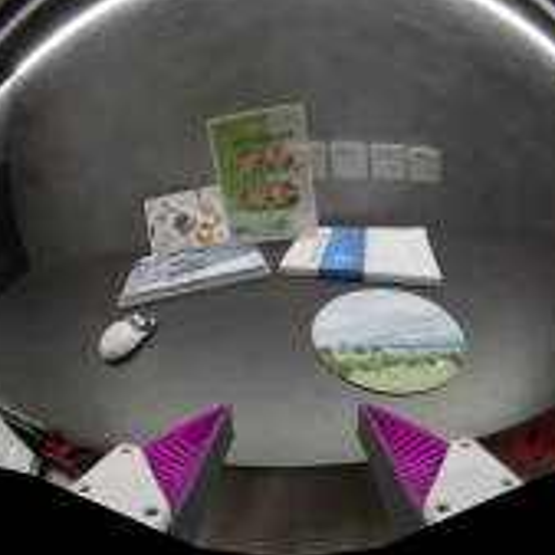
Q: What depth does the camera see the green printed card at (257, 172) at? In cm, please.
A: 61.5cm.
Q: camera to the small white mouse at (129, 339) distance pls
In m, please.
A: 0.368m.
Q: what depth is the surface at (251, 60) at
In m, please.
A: 0.552m.
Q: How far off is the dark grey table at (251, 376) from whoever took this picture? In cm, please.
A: 32.4cm.
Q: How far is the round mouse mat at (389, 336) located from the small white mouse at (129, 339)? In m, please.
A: 0.362m.
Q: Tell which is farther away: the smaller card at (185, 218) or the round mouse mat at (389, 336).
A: The smaller card.
